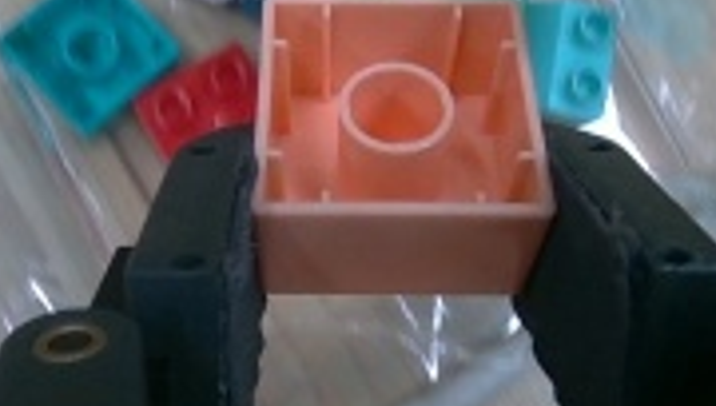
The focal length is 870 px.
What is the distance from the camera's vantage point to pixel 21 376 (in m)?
0.065

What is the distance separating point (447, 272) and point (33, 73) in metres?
0.140

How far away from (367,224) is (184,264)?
0.080 feet

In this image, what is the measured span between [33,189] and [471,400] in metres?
0.128

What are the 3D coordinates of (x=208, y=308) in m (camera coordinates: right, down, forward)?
(-0.013, 0.009, 0.073)

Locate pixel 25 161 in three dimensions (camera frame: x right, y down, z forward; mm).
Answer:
(-86, -11, 220)

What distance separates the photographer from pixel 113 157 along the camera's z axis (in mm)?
225

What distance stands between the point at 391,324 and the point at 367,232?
147 millimetres

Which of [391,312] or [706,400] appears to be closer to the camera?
[706,400]

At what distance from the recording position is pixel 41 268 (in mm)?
218

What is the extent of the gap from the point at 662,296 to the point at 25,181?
0.184 m

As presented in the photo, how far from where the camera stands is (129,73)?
21.1cm

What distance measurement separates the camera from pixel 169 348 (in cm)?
7.3

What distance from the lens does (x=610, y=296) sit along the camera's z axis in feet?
0.257

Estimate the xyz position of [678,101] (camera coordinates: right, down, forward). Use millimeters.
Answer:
(96, -31, 264)

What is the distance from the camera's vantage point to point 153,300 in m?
0.072

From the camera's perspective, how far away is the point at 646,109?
0.856ft

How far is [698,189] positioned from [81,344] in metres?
0.228

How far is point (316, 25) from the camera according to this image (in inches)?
4.33
